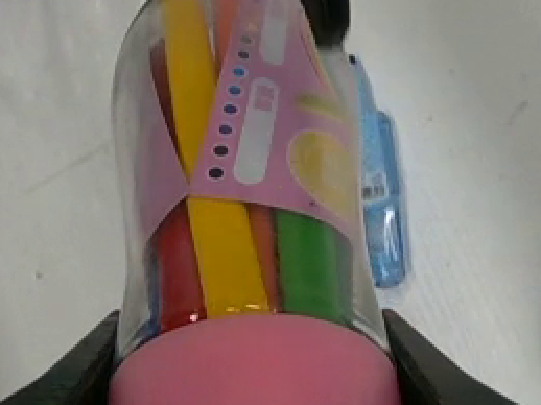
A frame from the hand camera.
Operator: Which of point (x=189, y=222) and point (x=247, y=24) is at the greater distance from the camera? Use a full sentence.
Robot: Of point (x=189, y=222) and point (x=247, y=24), the one farther from the camera is point (x=247, y=24).
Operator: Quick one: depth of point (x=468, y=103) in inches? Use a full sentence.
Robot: The distance between the camera and point (x=468, y=103) comes out to 15.3 inches.
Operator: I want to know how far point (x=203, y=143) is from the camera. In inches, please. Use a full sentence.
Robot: The estimated depth of point (x=203, y=143) from the camera is 5.2 inches.
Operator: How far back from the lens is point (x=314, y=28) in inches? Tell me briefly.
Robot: The depth at point (x=314, y=28) is 6.7 inches.
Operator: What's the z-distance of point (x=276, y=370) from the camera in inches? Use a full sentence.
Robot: Relative to the camera, point (x=276, y=370) sits at a depth of 4.0 inches.
